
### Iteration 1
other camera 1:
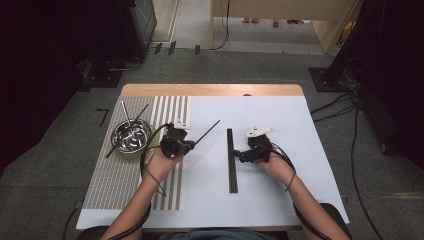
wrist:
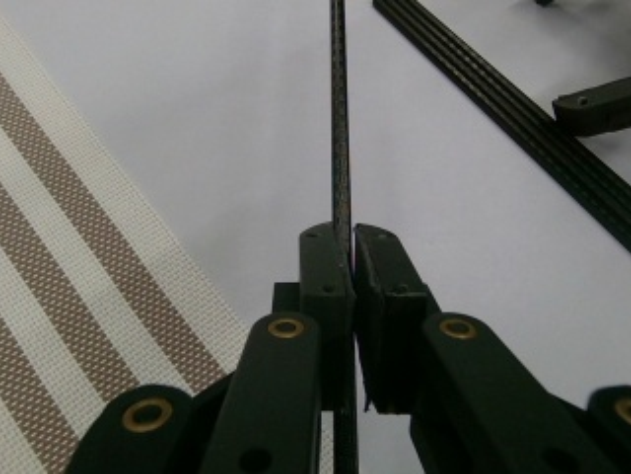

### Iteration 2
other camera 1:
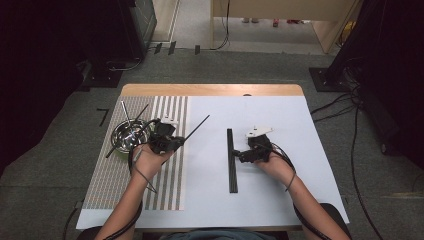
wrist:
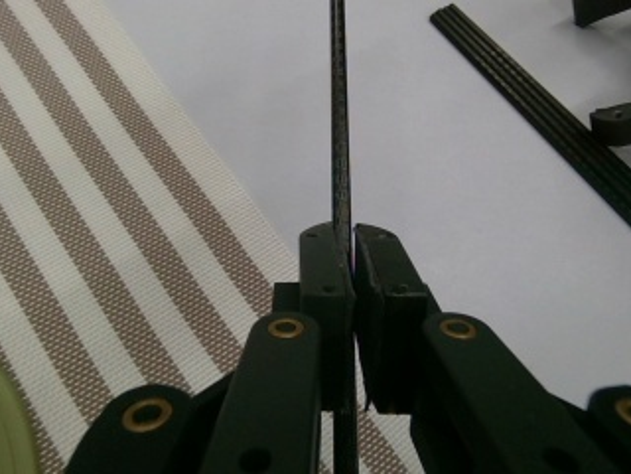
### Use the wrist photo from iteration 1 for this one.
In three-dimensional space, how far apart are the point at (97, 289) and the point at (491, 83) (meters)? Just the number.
0.186

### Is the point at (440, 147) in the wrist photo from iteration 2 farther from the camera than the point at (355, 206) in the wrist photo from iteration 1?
yep

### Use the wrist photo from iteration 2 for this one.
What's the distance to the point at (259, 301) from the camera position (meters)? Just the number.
0.166

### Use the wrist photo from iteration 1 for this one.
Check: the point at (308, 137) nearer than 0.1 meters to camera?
nope

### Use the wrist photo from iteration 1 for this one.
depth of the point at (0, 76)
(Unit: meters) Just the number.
0.168

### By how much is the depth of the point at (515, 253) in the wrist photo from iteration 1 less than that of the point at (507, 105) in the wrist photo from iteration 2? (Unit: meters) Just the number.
0.049

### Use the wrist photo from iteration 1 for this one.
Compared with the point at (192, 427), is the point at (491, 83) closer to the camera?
nope

